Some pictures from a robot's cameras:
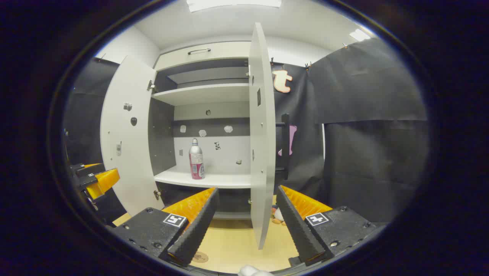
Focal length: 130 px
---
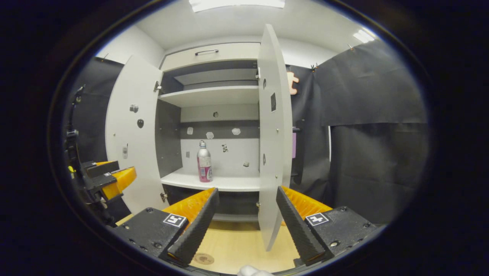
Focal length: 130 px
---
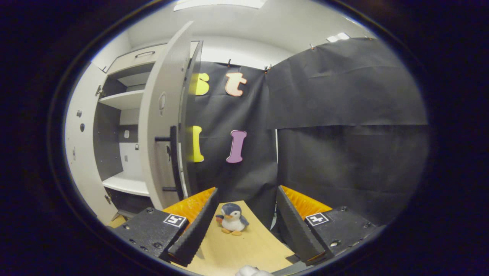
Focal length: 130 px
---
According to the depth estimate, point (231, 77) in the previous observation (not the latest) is 60.8 cm from the camera.
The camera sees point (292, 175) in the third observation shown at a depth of 80.8 cm.
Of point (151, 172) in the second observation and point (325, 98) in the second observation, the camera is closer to point (151, 172) in the second observation.
